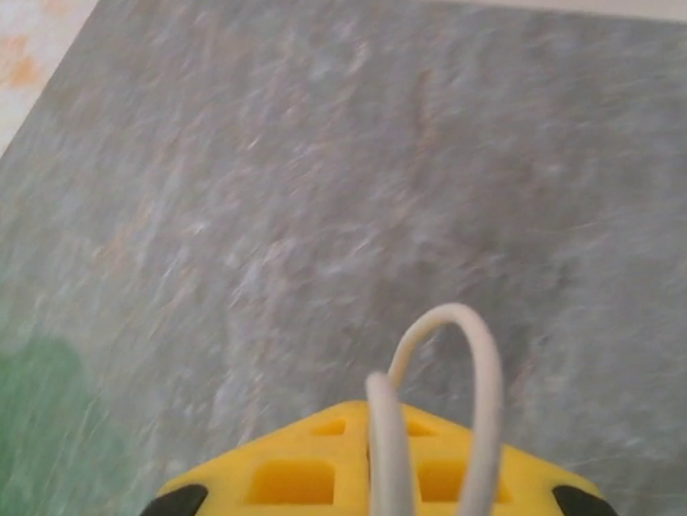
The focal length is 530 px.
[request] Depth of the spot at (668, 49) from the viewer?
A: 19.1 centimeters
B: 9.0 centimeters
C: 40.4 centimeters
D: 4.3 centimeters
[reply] A: 19.1 centimeters
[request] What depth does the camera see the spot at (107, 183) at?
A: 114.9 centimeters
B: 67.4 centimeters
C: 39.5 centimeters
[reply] C: 39.5 centimeters
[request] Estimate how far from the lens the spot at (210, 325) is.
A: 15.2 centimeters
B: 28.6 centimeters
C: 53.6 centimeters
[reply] B: 28.6 centimeters
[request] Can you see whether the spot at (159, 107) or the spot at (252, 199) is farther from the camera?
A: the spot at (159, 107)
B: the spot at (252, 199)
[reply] A: the spot at (159, 107)
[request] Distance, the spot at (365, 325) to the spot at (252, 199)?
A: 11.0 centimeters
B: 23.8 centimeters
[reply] A: 11.0 centimeters
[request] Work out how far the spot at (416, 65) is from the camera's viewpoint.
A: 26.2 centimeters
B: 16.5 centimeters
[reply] A: 26.2 centimeters
